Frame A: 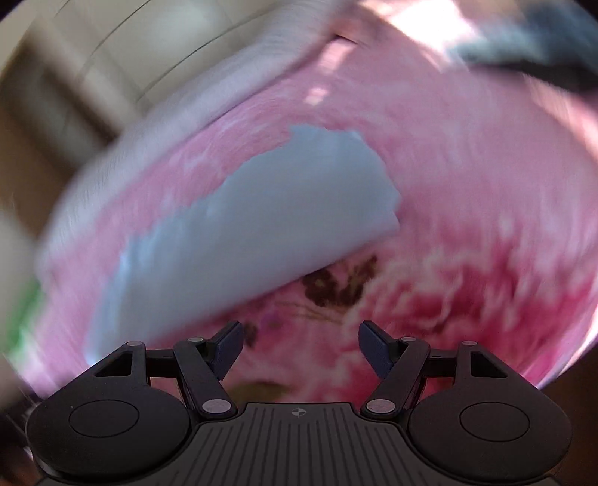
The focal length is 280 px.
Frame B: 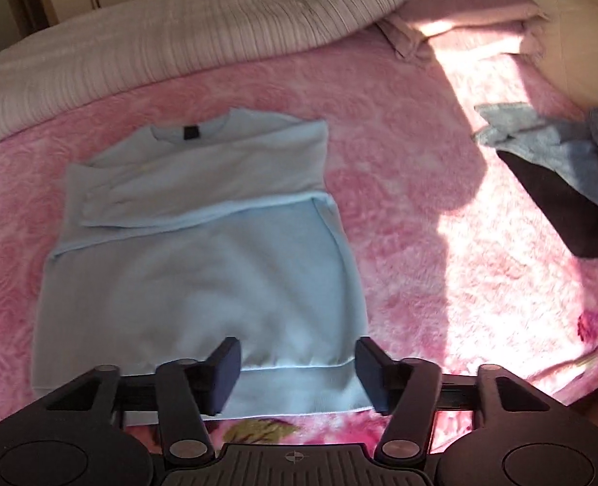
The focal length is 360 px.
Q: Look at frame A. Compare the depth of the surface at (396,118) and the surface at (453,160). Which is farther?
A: The surface at (396,118) is more distant.
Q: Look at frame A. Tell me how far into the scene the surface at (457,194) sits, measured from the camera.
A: The camera is 20.7 cm from the surface at (457,194).
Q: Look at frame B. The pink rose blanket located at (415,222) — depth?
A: About 48.2 cm.
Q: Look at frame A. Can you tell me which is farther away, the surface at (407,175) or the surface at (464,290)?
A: My answer is the surface at (407,175).
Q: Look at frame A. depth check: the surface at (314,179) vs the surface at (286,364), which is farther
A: The surface at (314,179) sits farther back.
